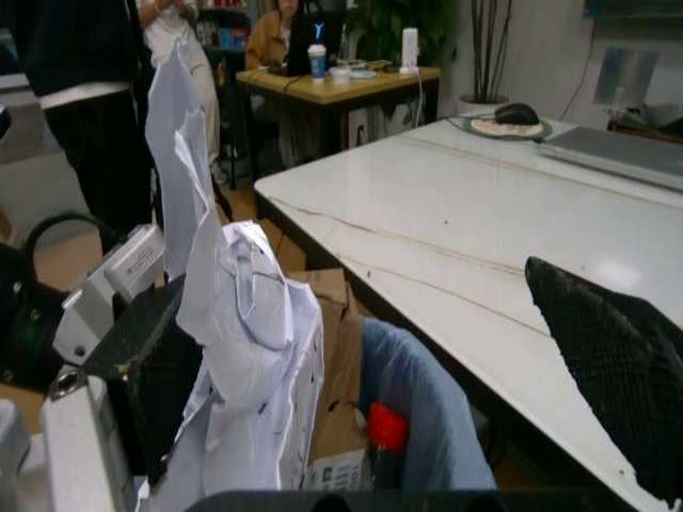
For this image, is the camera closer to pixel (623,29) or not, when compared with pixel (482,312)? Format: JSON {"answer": false}
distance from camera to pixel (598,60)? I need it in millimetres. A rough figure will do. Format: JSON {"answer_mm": 2174}
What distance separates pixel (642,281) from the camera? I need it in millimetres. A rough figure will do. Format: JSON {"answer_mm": 419}
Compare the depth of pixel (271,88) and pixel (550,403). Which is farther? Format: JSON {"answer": "pixel (271,88)"}
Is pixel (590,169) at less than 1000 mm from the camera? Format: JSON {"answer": true}
